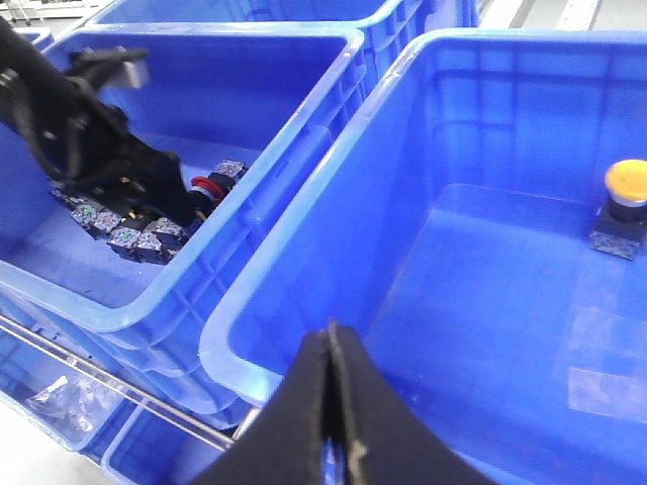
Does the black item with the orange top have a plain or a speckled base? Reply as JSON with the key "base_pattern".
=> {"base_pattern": "speckled"}
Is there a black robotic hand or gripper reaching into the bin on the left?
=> Yes, a black robotic hand or gripper is reaching into the left bin.
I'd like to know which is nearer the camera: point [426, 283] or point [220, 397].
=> point [220, 397]
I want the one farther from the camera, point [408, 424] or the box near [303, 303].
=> box near [303, 303]
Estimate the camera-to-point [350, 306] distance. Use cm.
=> 36.0
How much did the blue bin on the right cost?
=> I can't tell what the bin cost from this photo.
